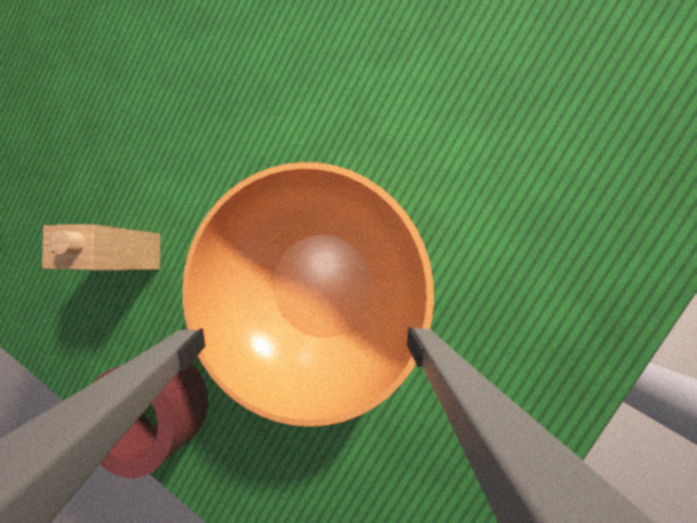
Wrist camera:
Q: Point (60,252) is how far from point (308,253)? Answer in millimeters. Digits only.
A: 226
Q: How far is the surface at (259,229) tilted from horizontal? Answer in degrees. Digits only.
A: 47
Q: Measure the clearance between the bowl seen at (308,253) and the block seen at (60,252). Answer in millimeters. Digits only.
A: 103
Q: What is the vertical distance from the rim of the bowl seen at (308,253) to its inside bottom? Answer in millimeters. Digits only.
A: 69
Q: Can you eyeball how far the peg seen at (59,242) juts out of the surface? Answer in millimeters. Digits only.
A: 12
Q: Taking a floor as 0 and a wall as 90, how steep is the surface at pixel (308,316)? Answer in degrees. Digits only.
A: 0
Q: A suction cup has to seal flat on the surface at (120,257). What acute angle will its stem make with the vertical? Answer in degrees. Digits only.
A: 90
